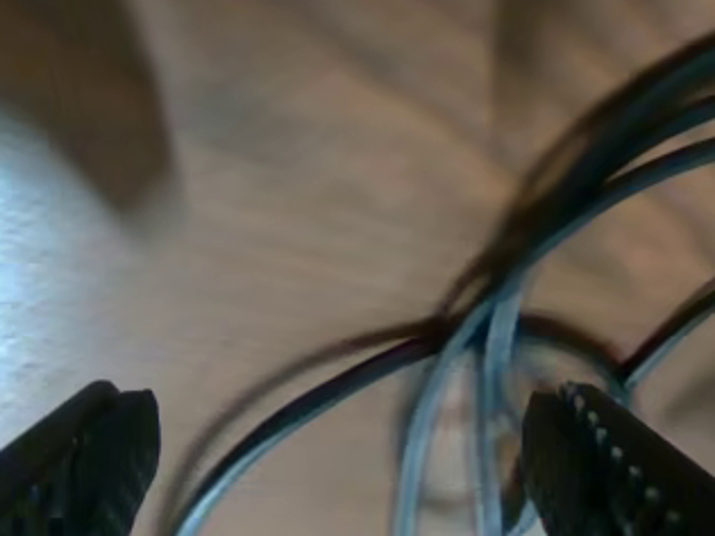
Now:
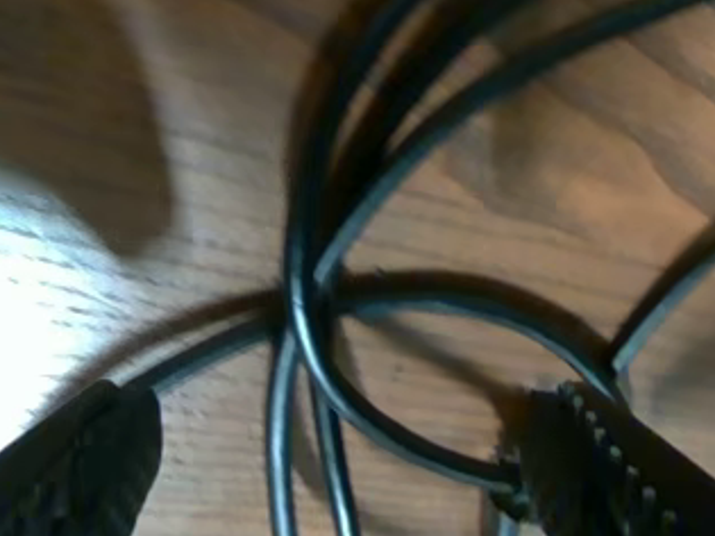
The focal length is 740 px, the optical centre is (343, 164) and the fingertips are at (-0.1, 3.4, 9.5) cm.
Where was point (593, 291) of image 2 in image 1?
[624, 326]
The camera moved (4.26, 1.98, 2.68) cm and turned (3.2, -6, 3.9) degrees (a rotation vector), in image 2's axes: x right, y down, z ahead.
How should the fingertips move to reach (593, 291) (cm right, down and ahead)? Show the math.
In image 1: (624, 326)
Lens distortion: small
Corrected for the turn = (624, 326) rotated by (-3.2, 6, -3.9) degrees = (734, 355)
Parallax in x = 734 - 593 = 141 px
Pixels from centre = 734 - 343 = 391 px
Depth = (focal length * move right - pixels from centre * move ahead) / parallax = (740 * 4.26 - 391 * 2.68) / 141 = (3152.4 - 1047.88) / 141 = 2104.52 / 141 = 14.9 cm
Right of the camera = (x - centre x) * depth / focal length = (593 - 343) * 14.9 / 740 = 5.0 cm
Down from the camera = (y - centre y) * depth / focal length = (291 - 164) * 14.9 / 740 = 2.6 cm
Offset = (right, down, depth) - fingertips = (5.0, 2.6, 14.9) - (-0.1, 3.4, 9.5) = (5.1, -0.8, 5.4) cm
Would the fingertips close on that exact spot? no
